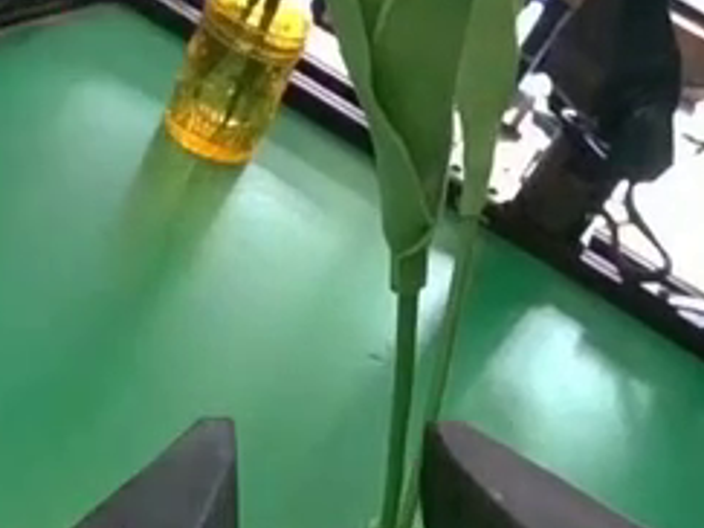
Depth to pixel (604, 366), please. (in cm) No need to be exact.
60 cm

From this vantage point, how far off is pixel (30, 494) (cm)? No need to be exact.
32 cm

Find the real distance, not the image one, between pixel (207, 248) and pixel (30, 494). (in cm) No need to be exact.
20 cm

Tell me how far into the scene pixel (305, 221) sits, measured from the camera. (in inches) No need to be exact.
22 in

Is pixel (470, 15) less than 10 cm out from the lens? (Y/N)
N

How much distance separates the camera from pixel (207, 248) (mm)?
497 mm

